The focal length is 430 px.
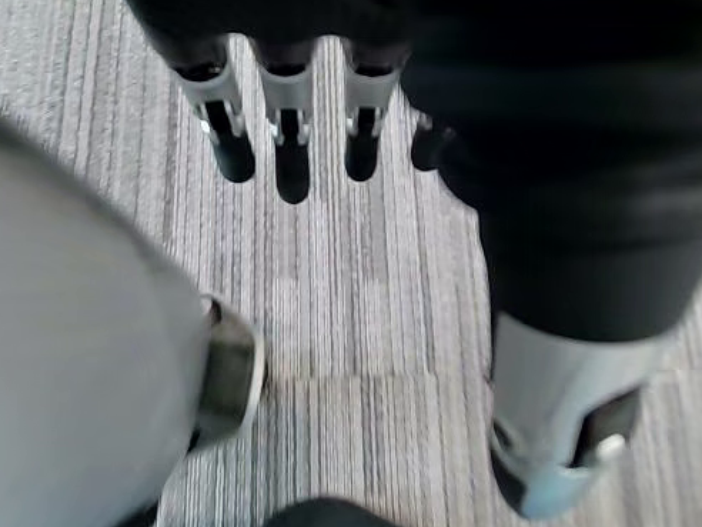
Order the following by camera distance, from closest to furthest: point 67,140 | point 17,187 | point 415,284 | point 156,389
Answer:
point 17,187
point 156,389
point 67,140
point 415,284

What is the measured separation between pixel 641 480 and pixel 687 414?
0.13 metres

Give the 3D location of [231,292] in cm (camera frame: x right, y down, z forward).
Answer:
(-11.7, 2.8, 42.2)

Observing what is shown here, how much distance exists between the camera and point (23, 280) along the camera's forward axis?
104mm

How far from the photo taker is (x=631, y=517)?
0.55 meters

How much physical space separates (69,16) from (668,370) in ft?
2.77

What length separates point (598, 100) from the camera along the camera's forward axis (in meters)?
0.04

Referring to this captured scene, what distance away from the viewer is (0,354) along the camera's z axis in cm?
9.8

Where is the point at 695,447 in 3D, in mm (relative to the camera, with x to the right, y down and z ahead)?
(468, 251, 614)

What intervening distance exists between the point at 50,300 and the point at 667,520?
2.408 ft

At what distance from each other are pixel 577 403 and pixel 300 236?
412 mm

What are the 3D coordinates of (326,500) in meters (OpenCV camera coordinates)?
(-0.023, 0.225, 0.410)

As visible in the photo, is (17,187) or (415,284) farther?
(415,284)

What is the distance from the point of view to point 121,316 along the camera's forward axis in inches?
5.16

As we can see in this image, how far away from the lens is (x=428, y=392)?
478mm

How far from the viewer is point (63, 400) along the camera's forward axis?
110 millimetres

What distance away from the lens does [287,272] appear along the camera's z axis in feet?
1.47

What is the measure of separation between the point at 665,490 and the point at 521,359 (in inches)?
27.48

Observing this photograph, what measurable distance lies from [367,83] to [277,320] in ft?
1.11

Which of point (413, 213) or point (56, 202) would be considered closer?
point (56, 202)

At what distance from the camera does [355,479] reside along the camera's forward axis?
0.43 m

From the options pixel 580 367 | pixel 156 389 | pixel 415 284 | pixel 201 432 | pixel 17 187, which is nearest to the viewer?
pixel 580 367

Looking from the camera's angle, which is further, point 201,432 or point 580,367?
point 201,432
